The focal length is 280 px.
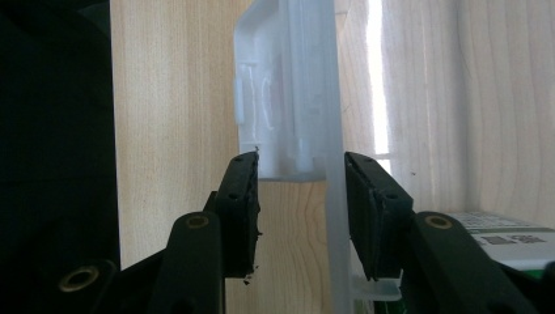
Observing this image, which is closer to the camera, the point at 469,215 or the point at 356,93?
the point at 469,215

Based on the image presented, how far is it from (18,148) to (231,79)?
168mm

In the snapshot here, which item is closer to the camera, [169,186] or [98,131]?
[169,186]

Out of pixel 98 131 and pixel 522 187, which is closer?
pixel 522 187

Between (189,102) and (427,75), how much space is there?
14.1cm

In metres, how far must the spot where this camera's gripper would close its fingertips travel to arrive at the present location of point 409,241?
0.05

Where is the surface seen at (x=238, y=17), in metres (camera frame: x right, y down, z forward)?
(-0.023, -0.086, 0.174)

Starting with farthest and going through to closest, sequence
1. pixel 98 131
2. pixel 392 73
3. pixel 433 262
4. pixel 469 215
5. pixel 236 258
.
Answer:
pixel 98 131
pixel 392 73
pixel 469 215
pixel 236 258
pixel 433 262

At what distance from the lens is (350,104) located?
0.538 feet

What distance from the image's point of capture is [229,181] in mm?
86

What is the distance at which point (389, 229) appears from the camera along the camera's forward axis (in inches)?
2.90

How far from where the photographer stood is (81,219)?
8.38 inches

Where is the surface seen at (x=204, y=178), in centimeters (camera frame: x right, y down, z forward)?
(-4.4, 1.3, 17.5)

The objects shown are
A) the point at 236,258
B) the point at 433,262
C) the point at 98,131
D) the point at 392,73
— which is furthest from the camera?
the point at 98,131

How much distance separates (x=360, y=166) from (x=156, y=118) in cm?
13.9

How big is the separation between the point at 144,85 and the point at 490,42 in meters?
0.20

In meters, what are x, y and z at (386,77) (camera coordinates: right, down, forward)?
(0.063, -0.046, 0.162)

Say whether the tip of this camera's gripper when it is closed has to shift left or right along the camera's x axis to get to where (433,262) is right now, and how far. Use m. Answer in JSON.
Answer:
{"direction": "right", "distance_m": 0.023}

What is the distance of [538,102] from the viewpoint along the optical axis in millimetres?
151

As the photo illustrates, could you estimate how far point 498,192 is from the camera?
153 mm

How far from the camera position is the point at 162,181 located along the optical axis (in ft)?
0.58

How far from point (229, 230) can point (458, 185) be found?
0.14 meters

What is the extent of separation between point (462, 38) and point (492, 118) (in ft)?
0.15

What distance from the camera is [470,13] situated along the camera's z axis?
6.16 inches

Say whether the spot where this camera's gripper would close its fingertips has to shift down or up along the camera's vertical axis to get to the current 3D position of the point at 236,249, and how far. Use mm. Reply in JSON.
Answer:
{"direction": "down", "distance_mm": 17}

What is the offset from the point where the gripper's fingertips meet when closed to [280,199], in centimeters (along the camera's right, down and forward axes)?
(-0.6, 1.6, 5.6)

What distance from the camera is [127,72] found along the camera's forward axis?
18.3 cm
